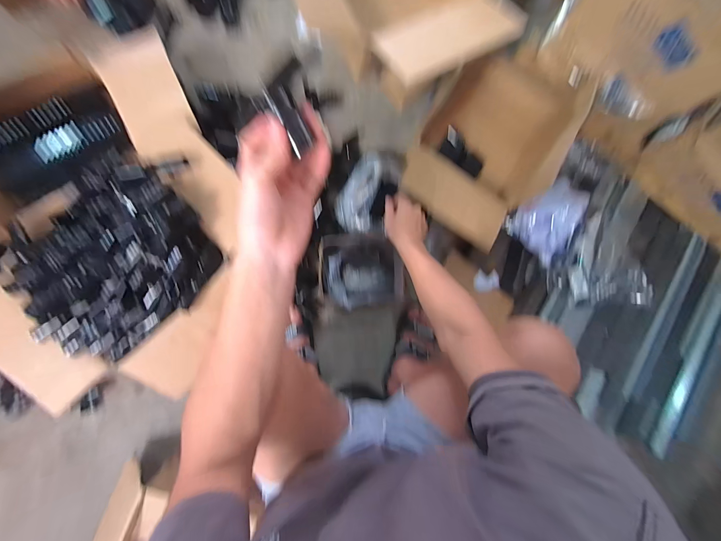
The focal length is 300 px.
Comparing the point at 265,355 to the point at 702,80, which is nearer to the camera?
the point at 265,355

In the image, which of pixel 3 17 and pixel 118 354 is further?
pixel 3 17

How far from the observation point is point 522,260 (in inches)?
32.35

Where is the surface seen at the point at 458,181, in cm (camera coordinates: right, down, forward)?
(22.9, -20.8, 71.1)

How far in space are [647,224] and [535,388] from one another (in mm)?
875

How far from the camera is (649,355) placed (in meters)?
0.854

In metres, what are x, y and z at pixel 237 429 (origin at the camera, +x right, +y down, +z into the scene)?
(-0.124, 0.160, 0.307)

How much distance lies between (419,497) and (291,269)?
0.243 m

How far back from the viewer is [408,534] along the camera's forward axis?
247mm

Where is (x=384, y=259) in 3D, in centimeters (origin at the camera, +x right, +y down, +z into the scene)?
(6.4, -2.8, 80.7)

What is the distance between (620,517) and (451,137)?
2.569 ft

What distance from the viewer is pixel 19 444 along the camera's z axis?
0.696 meters

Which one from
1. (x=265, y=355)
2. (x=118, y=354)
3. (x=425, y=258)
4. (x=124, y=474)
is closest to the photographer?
(x=265, y=355)

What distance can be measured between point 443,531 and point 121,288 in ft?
2.032

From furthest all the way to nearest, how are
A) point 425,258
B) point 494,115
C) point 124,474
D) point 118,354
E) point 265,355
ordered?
1. point 494,115
2. point 124,474
3. point 118,354
4. point 425,258
5. point 265,355

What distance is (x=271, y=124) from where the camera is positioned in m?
0.272

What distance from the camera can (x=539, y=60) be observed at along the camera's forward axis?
726 millimetres

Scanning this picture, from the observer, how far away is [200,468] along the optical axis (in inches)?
11.73

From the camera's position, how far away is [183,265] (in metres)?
0.579

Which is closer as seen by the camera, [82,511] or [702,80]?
[702,80]

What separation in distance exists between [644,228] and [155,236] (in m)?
1.230

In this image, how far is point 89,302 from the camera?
55.4 cm

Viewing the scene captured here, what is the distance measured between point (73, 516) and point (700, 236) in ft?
5.738
